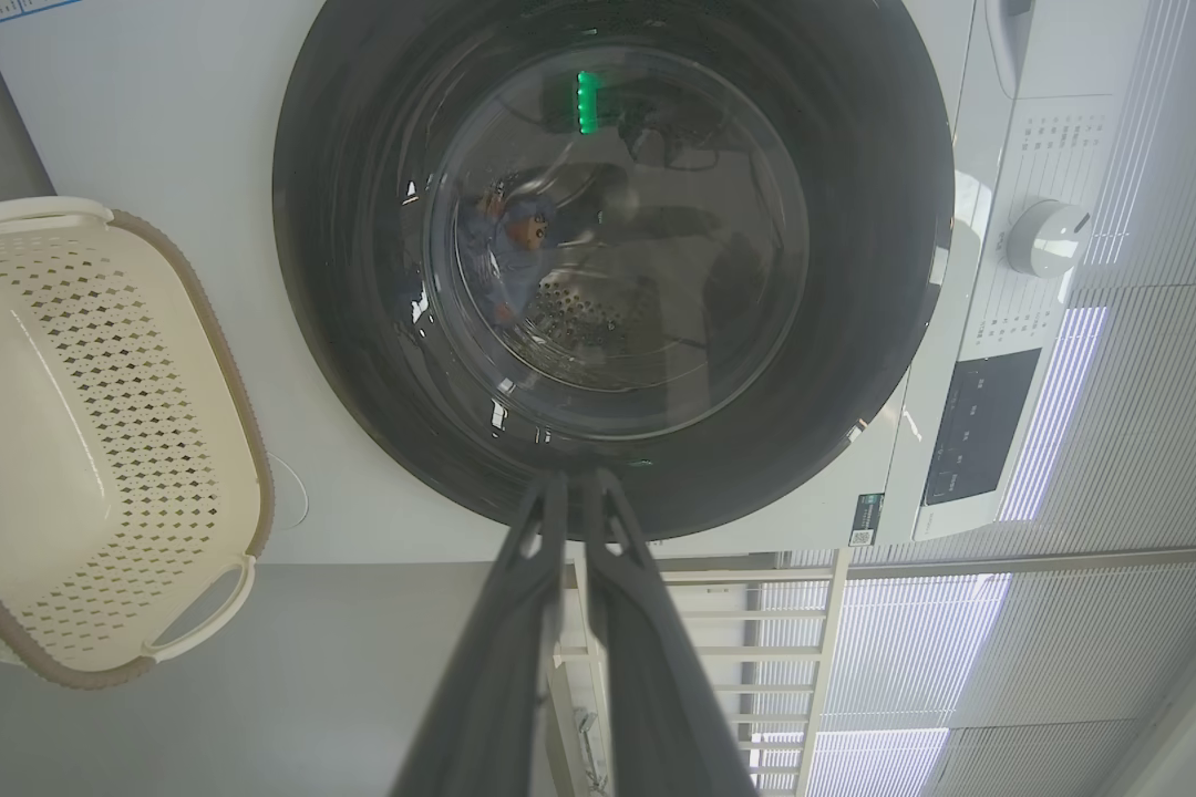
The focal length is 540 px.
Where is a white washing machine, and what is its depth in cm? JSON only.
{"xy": [586, 234], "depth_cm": 44.3}
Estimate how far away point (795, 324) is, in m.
0.43
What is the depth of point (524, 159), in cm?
40.7
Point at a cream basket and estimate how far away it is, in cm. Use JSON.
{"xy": [74, 488], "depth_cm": 44.8}
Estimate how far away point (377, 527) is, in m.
0.57
